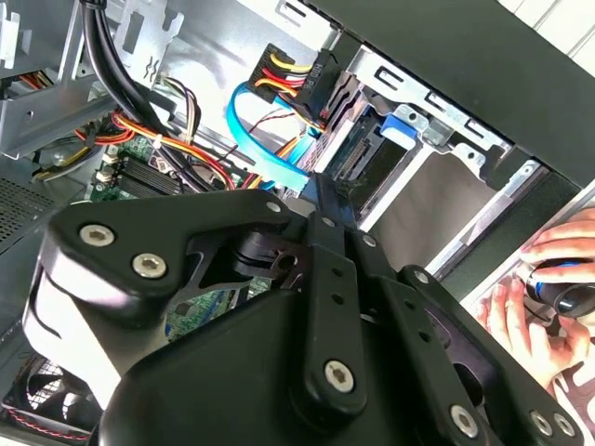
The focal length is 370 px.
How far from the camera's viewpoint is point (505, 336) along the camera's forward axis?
405mm

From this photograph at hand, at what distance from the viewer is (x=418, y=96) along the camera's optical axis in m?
0.154

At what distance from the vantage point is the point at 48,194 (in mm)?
331

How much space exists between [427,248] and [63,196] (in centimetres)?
32.1

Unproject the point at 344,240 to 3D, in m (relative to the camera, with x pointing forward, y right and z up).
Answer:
(0.128, 0.017, -0.007)

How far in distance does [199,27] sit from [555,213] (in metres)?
0.281

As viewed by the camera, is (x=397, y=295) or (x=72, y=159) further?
(x=72, y=159)

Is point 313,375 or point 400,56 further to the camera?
point 400,56

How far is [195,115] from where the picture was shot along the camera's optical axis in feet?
0.896

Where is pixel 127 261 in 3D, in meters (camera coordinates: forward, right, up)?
(0.070, -0.032, -0.008)

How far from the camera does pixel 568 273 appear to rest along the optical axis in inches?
13.72

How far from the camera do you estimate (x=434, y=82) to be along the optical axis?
14.7 cm

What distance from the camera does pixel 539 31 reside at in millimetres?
291

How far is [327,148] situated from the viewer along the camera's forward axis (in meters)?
0.191

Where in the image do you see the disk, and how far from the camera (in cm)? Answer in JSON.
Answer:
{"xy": [372, 153], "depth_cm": 18.4}

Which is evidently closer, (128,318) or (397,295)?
(128,318)

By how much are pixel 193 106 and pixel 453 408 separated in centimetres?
26.0

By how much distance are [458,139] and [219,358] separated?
15.3 centimetres
